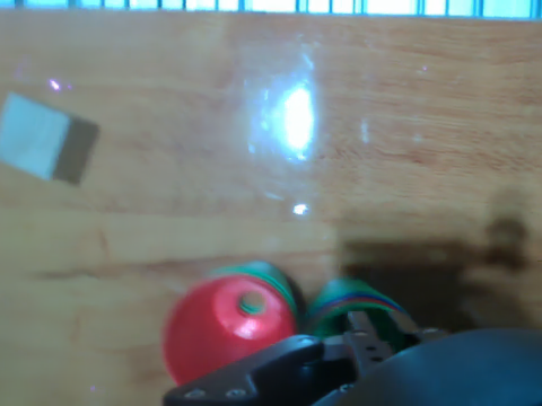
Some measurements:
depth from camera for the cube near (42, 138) The depth is 37.0 cm.
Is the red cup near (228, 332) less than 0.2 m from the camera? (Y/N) N
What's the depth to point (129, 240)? It's roughly 42.3 cm from the lens.
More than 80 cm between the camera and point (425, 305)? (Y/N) N
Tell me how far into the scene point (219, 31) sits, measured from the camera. 40.8 cm.
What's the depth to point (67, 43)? Its depth is about 41.8 cm.
